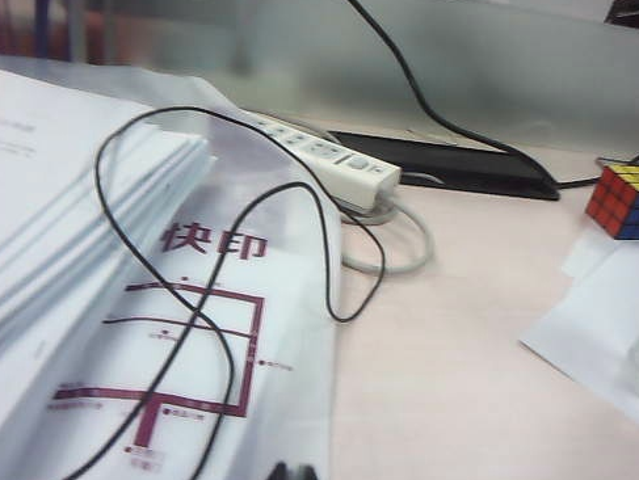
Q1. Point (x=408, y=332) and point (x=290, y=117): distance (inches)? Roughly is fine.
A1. approx 15 in

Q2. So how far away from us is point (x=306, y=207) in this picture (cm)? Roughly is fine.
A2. Maybe 48 cm.

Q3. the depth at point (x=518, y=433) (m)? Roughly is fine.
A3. It's 0.37 m away.

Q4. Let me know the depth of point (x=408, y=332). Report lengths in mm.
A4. 435 mm or so.

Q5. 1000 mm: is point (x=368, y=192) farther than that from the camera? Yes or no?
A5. No.

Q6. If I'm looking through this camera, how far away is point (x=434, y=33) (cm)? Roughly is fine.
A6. The depth is 69 cm.

